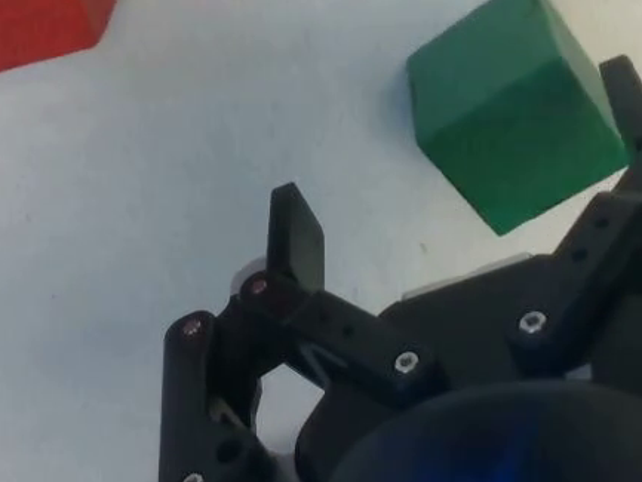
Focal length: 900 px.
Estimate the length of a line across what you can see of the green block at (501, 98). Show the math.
True size ≈ 6.7 cm
Opposite edges: (452, 25), (568, 196)
Apparent size = √((568 - 452)² + (196 - 25)²) = 207 px
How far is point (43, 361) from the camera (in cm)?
41.5
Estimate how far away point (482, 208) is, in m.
0.284
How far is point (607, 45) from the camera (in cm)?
30.4
